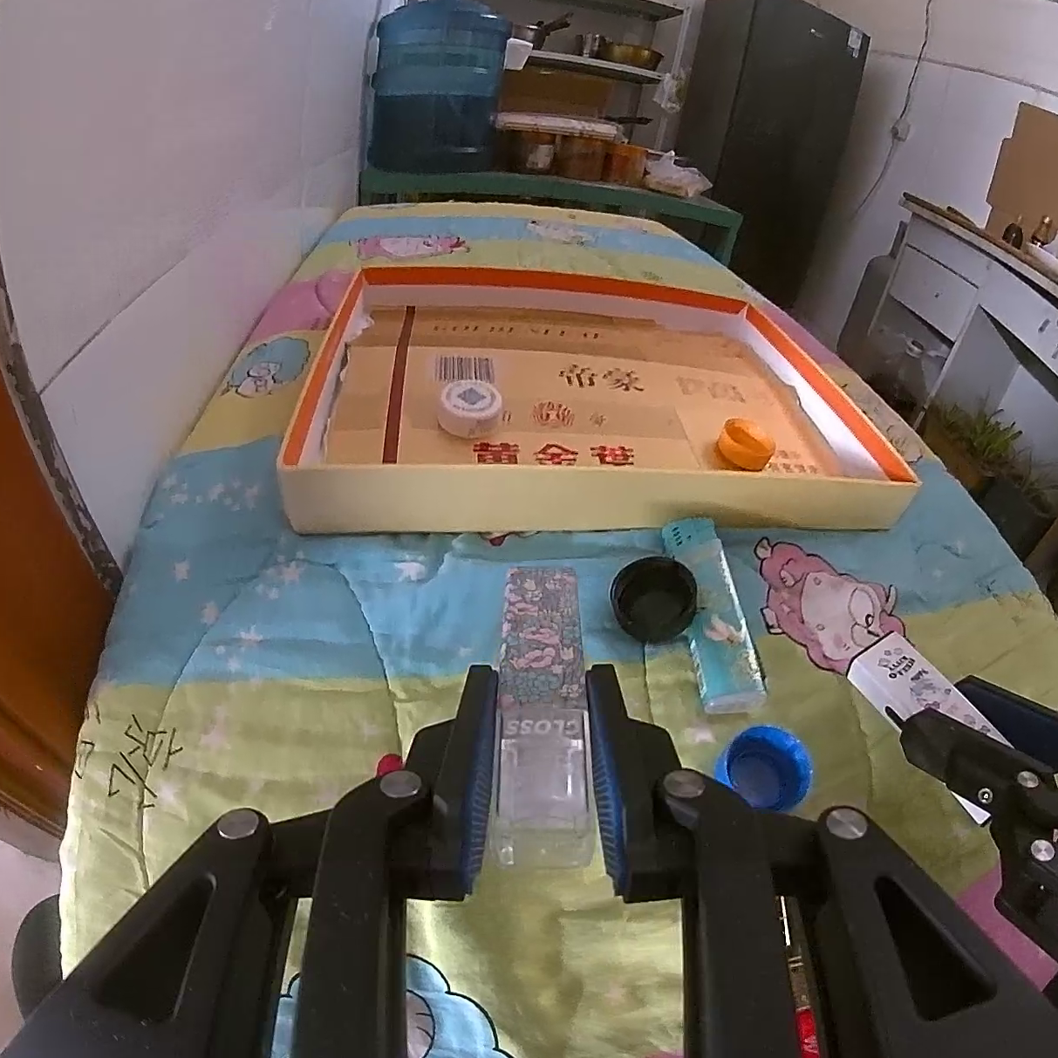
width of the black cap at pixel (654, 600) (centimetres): 3
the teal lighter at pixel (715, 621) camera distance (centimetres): 18
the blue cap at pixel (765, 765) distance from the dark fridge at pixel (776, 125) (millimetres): 2273
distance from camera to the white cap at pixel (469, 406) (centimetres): 24
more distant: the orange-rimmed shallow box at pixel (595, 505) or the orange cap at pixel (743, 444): orange cap
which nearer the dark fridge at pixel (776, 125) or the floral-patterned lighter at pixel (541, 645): floral-patterned lighter
